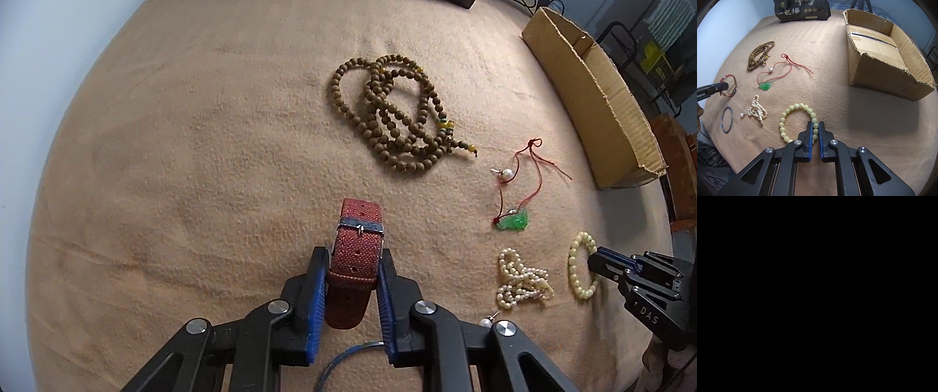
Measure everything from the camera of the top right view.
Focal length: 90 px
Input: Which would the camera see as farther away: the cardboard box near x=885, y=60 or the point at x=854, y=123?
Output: The cardboard box near x=885, y=60 is farther.
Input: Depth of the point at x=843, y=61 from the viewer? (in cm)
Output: It's about 15.4 cm away.
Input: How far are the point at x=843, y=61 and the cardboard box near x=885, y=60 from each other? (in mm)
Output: I get 96 mm.
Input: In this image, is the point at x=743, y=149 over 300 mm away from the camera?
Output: nope
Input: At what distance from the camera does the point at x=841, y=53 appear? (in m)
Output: It's about 0.162 m away.
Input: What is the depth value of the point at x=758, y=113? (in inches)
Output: It's about 5.6 in away.
